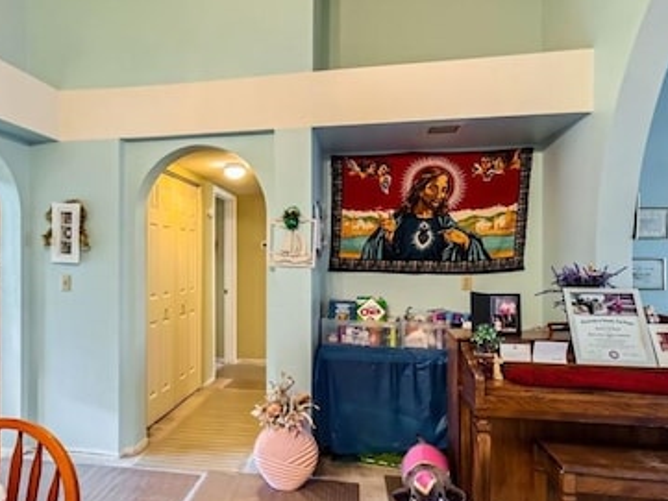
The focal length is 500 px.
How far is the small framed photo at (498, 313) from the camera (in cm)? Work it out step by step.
Edges: (470, 313), (521, 313)
Physical span ~ 30.3 cm
Span in the image = 521 - 470 = 51 px
Distance = focal length * physical span / span in the image = 500 * 30.3 / 51 = 297.1 cm
